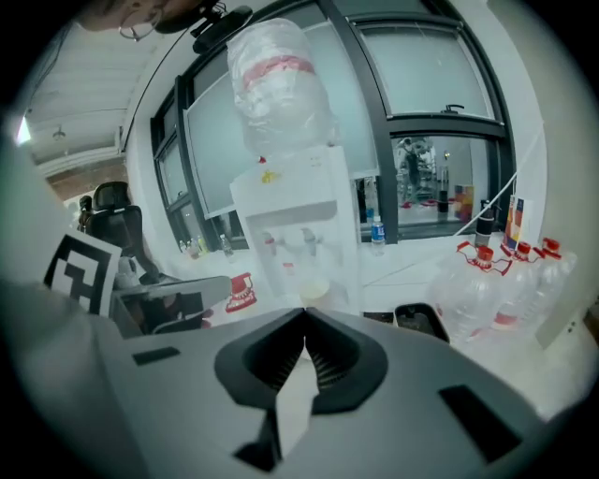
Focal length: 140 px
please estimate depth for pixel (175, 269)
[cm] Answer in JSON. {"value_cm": 122.0}
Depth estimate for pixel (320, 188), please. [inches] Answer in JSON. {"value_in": 10.0}
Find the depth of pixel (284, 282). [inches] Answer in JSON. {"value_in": 17.0}
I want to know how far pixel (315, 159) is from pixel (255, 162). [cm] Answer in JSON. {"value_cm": 88.9}
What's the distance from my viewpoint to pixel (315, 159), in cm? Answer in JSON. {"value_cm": 23.6}
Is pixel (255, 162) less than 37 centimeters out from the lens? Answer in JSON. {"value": false}
